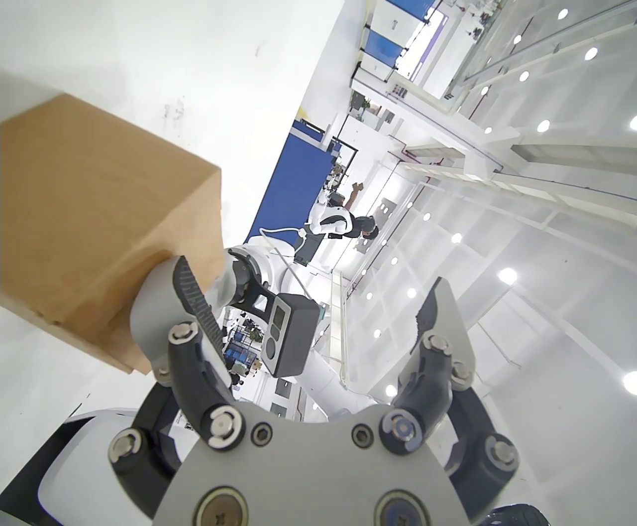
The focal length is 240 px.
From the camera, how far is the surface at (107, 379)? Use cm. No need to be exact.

The camera is 27 centimeters from the surface at (107, 379).

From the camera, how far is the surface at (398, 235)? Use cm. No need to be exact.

The camera is 939 centimeters from the surface at (398, 235).

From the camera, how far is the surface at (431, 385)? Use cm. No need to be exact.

The camera is 7 centimeters from the surface at (431, 385).

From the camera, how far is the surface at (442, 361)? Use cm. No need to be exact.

The camera is 7 centimeters from the surface at (442, 361).

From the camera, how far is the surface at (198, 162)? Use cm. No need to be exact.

The camera is 11 centimeters from the surface at (198, 162).

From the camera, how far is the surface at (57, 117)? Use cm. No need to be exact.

The camera is 9 centimeters from the surface at (57, 117).

